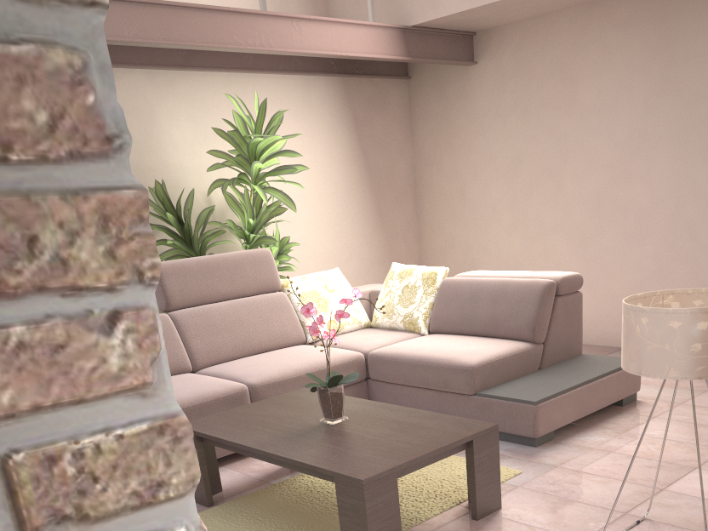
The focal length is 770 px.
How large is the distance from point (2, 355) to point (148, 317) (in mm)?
93

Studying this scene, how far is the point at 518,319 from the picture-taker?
423cm

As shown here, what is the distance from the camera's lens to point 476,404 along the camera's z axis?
379 centimetres

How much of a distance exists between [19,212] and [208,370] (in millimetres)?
3836

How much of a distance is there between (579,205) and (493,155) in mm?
860

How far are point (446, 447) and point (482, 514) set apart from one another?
1.23 ft

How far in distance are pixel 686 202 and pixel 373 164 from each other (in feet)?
8.21

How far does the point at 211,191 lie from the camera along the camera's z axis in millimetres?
5247

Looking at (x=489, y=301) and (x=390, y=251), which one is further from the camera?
(x=390, y=251)

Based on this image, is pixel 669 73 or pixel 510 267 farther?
pixel 510 267

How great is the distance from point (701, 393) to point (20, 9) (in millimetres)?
4359

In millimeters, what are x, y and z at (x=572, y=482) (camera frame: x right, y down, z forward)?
(914, 877, 3089)

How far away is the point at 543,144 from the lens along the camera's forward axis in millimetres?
5957

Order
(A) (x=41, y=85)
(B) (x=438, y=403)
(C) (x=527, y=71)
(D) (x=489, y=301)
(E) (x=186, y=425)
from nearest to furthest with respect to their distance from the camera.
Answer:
(A) (x=41, y=85)
(E) (x=186, y=425)
(B) (x=438, y=403)
(D) (x=489, y=301)
(C) (x=527, y=71)

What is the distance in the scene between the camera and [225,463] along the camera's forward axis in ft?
12.5

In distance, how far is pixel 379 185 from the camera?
670 cm

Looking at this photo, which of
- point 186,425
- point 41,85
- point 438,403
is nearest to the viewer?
point 41,85

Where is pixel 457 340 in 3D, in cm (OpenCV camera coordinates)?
(57, 40, 431)

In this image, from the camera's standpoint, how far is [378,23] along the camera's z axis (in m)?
5.67

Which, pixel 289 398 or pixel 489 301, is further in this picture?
pixel 489 301

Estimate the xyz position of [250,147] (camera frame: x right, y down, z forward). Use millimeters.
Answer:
(-609, -667, 5029)

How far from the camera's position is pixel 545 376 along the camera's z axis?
3995 mm

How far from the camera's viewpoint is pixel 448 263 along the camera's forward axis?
267 inches
